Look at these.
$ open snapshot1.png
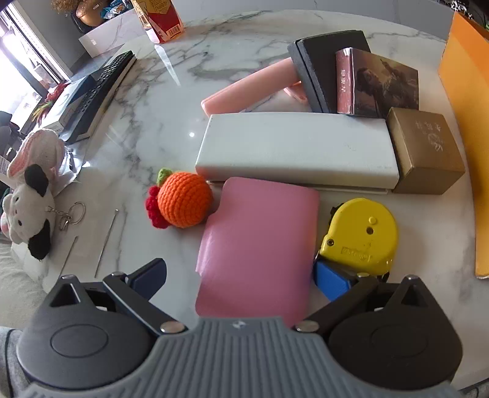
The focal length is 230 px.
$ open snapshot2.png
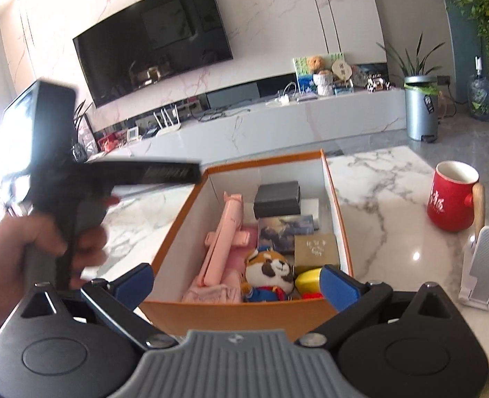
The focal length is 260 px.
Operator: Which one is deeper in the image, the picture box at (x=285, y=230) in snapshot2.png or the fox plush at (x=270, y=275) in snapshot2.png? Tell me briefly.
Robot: The picture box is farther.
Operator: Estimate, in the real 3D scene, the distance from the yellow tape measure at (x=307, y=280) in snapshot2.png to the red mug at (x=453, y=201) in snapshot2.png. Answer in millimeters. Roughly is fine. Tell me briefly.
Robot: Straight line: 252 mm.
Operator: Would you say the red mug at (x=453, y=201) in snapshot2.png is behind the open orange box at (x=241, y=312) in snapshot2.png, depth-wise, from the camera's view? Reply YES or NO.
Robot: YES
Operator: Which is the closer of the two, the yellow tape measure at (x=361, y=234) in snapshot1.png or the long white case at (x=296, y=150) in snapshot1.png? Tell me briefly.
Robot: It's the yellow tape measure.
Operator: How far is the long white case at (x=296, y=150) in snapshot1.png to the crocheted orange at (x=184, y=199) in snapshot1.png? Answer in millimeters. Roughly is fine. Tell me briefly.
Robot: Estimated: 84 mm.
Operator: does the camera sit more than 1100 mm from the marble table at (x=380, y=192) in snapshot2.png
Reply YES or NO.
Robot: NO
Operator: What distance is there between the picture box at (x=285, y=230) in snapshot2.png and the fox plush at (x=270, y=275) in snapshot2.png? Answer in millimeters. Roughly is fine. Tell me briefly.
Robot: That's roughly 99 mm.
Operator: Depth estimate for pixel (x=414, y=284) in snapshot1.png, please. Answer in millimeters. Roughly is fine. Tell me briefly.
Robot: The depth is 71 mm.
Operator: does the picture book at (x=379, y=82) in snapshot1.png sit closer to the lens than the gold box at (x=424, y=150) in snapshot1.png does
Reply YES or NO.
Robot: NO
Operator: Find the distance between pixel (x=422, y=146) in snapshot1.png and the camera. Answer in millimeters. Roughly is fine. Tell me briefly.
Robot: Maybe 120 mm.
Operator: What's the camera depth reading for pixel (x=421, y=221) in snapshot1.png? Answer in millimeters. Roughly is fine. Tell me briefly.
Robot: Depth: 142 mm.
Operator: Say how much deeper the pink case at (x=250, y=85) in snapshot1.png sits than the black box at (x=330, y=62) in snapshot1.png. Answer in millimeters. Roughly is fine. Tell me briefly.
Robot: The pink case at (x=250, y=85) in snapshot1.png sits 39 mm further back.
